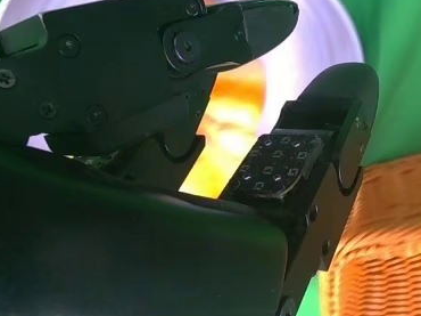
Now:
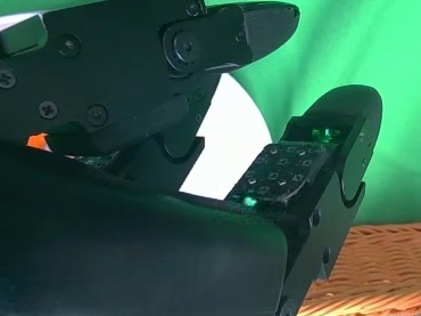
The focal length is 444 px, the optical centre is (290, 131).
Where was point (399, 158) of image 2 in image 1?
out of view
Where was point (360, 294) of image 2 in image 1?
out of view
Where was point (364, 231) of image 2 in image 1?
out of view
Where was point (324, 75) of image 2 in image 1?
out of view
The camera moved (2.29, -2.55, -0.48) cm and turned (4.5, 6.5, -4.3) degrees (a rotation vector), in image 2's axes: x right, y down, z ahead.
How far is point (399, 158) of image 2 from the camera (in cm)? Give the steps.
Match in image 1: out of view, so can't triangulate
Depth by eye ~ 30.6 cm
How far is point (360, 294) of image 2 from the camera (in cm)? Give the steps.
Match in image 1: out of view, so can't triangulate
Depth by eye ~ 27.7 cm
